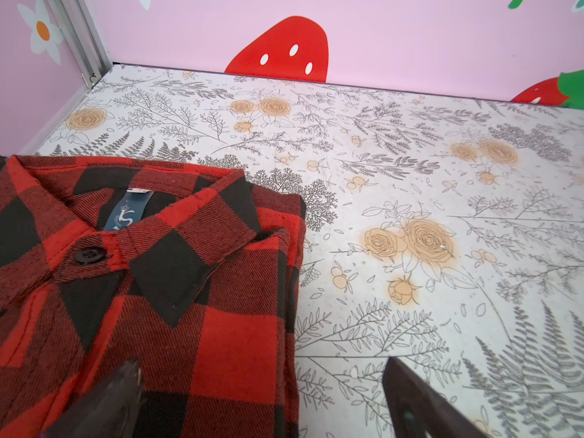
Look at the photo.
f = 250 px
The estimated depth of the spot at pixel (x=275, y=363) from the camera is 11 centimeters.
Checking the spot at pixel (x=258, y=149) against the spot at pixel (x=513, y=96), the one with less depth is the spot at pixel (x=258, y=149).
Checking the spot at pixel (x=443, y=309) against the spot at pixel (x=533, y=230), the one with less depth is the spot at pixel (x=443, y=309).
